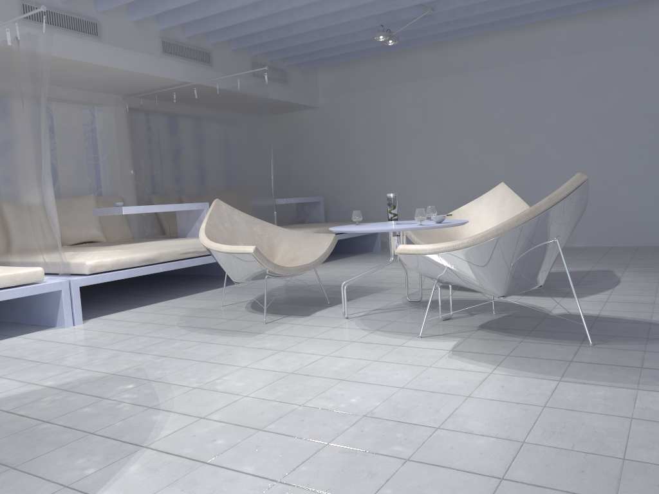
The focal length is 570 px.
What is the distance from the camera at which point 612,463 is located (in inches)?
56.8

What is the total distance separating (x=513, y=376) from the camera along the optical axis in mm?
2153

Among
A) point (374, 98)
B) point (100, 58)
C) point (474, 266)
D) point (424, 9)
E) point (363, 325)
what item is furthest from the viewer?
point (374, 98)

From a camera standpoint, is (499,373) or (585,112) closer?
(499,373)

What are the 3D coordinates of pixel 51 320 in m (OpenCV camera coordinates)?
(-1.79, 0.47, 3.66)

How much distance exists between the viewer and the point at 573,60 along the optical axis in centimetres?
632

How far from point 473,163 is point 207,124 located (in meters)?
3.25

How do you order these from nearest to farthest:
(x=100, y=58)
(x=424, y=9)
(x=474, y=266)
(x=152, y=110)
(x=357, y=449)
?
(x=357, y=449)
(x=474, y=266)
(x=100, y=58)
(x=424, y=9)
(x=152, y=110)

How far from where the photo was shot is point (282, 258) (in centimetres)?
397

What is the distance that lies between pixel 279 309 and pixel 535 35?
473 cm

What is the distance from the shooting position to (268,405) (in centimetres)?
200

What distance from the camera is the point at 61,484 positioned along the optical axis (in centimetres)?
151

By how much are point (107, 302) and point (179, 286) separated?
78 centimetres

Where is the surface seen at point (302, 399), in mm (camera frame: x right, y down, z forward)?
(-98, 547, 2041)

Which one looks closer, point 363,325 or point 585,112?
point 363,325

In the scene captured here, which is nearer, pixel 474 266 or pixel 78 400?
pixel 78 400

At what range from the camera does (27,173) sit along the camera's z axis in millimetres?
3725

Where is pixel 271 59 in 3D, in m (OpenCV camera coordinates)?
(-0.71, -2.31, 7.01)

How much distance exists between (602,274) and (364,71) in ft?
14.6

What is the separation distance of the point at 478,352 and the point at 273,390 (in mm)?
930

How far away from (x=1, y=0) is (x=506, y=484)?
475 centimetres

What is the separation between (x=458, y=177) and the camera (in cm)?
712

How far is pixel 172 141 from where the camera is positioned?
6079 millimetres
